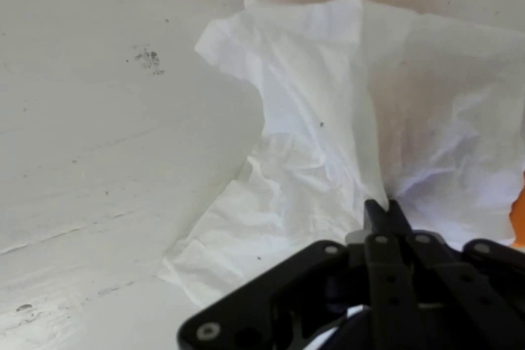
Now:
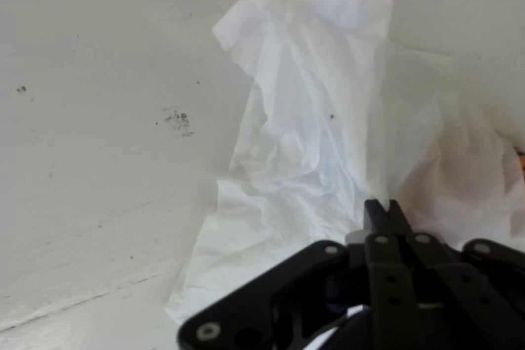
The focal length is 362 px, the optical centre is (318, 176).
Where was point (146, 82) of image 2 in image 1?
[115, 19]
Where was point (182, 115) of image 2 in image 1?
[152, 53]
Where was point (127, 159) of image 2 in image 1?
[98, 96]
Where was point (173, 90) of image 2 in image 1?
[142, 27]
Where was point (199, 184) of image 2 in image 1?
[171, 122]
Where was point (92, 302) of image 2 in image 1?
[70, 235]
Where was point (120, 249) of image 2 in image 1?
[95, 184]
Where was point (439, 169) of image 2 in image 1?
[404, 106]
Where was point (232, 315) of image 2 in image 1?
on the gripper
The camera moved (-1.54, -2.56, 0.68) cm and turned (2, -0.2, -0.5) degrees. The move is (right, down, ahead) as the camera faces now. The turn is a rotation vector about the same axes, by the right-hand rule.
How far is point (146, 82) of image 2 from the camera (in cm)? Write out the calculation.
Match in image 1: (115, 19)
Lens distortion: small
Corrected for the turn = (115, 19) rotated by (-2, 0.2, 0.5) degrees = (121, 32)
Disparity in y = 32 - 82 = -50 px
Pixels from centre = 32 - 176 = -144 px
Depth = (focal length × move down - pixels from centre × move ahead) / disparity = (362 × (-2.56) - (-144) × 0.68) / (-50) = (-926.72 - (-97.92)) / (-50) = -828.8 / (-50) = 16.6 cm
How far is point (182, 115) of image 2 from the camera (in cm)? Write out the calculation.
Match in image 1: (152, 53)
Lens distortion: small
Corrected for the turn = (152, 53) rotated by (-2, 0.2, 0.5) degrees = (156, 66)
Disparity in y = 66 - 115 = -49 px
Pixels from centre = 66 - 176 = -110 px
Depth = (focal length × move down - pixels from centre × move ahead) / disparity = (362 × (-2.56) - (-110) × 0.68) / (-49) = (-926.72 - (-74.8)) / (-49) = -851.92 / (-49) = 17.4 cm
